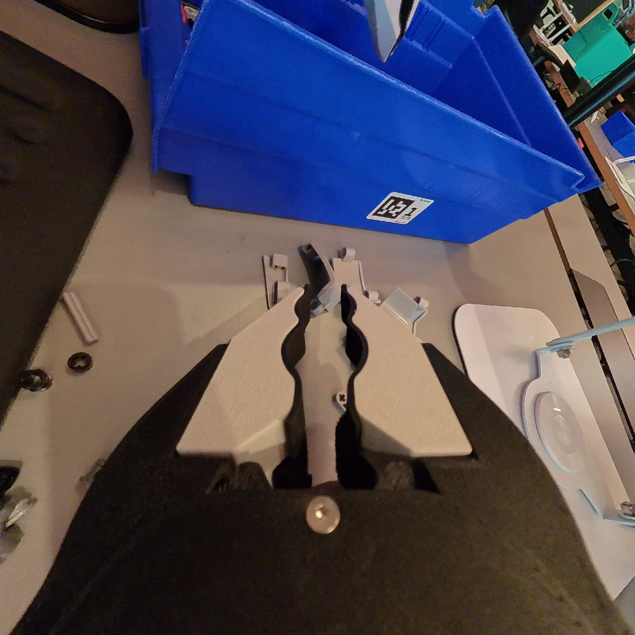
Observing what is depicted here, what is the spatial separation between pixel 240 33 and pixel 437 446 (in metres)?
0.127

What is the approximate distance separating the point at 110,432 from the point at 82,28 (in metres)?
0.235

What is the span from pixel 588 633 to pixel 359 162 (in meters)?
0.168

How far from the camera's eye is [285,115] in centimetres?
11.7

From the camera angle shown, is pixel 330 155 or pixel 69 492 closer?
pixel 69 492

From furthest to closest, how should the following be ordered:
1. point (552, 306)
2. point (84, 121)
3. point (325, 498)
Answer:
point (552, 306), point (84, 121), point (325, 498)

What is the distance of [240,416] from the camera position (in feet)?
0.233

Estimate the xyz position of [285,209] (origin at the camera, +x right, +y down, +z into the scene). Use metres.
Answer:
(-0.020, -0.069, 0.184)

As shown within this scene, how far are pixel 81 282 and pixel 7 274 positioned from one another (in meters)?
0.027

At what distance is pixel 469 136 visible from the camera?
5.59 inches

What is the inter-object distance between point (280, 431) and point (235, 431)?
0.41 inches

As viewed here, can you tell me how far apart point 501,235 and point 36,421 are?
417 millimetres

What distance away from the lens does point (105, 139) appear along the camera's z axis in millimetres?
144

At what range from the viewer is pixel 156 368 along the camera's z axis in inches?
5.19

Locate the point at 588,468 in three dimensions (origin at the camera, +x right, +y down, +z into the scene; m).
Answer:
(0.229, 0.128, 0.236)

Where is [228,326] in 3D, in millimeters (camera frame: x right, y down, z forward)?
(-46, 5, 153)

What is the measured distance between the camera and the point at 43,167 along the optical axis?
0.122 meters

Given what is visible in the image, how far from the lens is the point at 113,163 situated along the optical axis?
149 mm

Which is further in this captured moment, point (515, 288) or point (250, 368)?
point (515, 288)

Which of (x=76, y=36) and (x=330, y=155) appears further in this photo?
(x=76, y=36)

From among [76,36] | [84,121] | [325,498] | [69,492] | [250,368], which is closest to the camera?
[325,498]

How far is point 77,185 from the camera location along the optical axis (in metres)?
0.130
